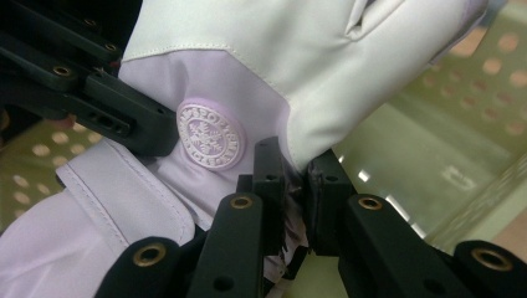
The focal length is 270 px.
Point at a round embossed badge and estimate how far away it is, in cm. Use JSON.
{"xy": [211, 133], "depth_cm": 9.7}
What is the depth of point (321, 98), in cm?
8.6
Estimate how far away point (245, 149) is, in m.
0.102
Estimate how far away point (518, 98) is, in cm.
15.5
